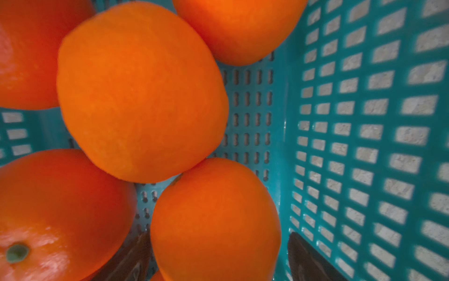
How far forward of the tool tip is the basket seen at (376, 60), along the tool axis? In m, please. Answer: 0.020 meters
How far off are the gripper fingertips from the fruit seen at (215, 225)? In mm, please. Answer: 29 millimeters
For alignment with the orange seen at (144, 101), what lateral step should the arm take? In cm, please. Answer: 2.9 centimeters to the left
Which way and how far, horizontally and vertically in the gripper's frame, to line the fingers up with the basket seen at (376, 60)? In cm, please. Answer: 7.2 centimeters to the right, 8.9 centimeters up
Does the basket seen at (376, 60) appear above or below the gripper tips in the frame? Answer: above
